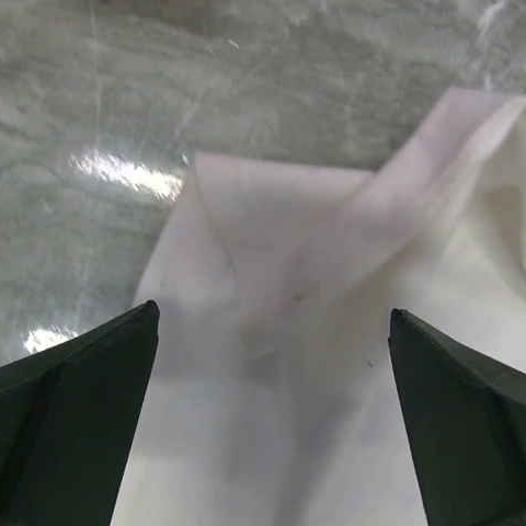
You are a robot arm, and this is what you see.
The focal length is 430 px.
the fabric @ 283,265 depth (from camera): 7.1 inches.
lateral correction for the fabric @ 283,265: 0.1 inches right.
